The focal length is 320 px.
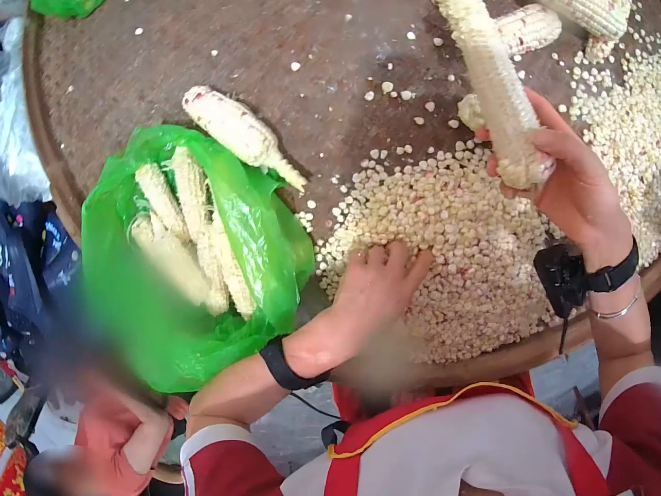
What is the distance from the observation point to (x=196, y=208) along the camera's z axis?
36.5cm

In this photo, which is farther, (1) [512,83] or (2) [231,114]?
(2) [231,114]

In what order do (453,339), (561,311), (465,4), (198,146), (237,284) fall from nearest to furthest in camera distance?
(465,4)
(561,311)
(198,146)
(237,284)
(453,339)

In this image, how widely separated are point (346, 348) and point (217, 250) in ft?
0.59

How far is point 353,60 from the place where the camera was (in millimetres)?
293

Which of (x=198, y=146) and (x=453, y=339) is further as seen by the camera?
(x=453, y=339)

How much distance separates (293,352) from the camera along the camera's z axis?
0.957ft

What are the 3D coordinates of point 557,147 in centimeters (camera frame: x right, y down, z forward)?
(14.4, -6.3, 15.4)

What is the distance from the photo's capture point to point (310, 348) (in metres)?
0.29

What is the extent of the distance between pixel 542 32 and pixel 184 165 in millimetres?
424

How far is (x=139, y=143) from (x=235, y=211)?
15.7cm

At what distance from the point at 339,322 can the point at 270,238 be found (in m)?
0.11

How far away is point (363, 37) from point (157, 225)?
338 millimetres

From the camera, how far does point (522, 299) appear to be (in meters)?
0.38

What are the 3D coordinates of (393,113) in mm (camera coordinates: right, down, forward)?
(67, -144, 312)

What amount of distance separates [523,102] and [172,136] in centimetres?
33.7

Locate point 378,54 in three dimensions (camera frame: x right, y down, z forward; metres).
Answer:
(0.048, -0.204, 0.284)

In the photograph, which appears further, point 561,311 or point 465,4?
point 561,311

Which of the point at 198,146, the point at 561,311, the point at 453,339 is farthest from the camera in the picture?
the point at 453,339

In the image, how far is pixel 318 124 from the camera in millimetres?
335

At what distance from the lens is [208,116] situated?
30.5cm

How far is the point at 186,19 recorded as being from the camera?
0.964ft

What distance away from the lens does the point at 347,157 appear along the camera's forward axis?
0.34m
